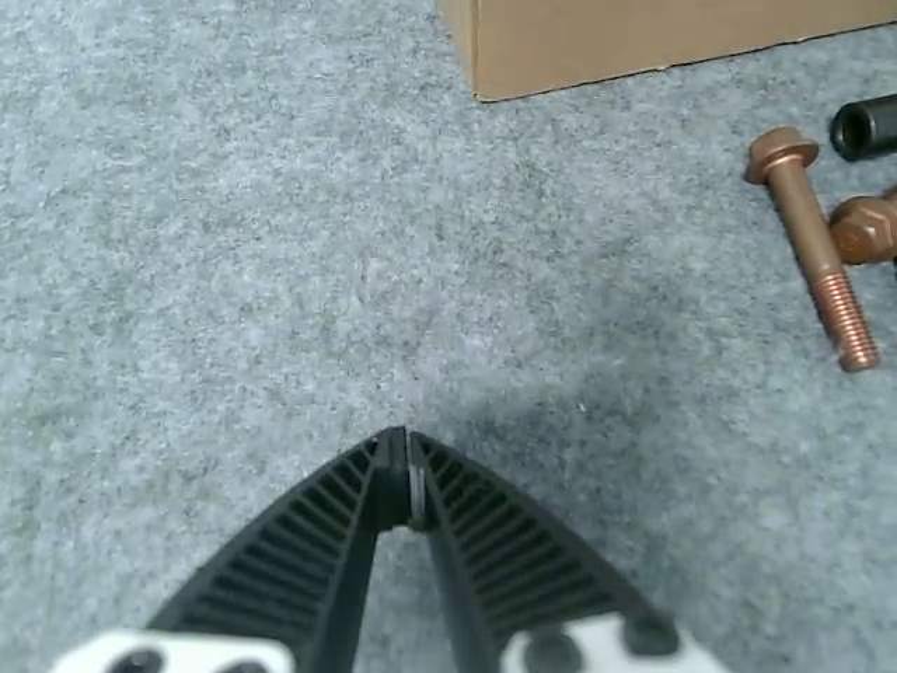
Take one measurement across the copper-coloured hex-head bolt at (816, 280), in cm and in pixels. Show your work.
Real size: about 7.3 cm
Opposite edges: (772, 129), (841, 365)
Apparent size = sqrt((841 - 772)^2 + (365 - 129)^2) = 246 px
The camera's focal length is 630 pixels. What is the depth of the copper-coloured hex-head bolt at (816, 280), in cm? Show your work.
Distance = focal length * real size / apparent size = 630 * 7.3 / 246 = 18.7 cm
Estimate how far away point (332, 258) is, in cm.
19.6
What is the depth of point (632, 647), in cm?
7.5
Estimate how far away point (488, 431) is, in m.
0.173
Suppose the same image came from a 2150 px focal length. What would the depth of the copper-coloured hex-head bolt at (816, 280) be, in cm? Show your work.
Distance = focal length * real size / apparent size = 2150 * 7.3 / 246 = 63.8 cm
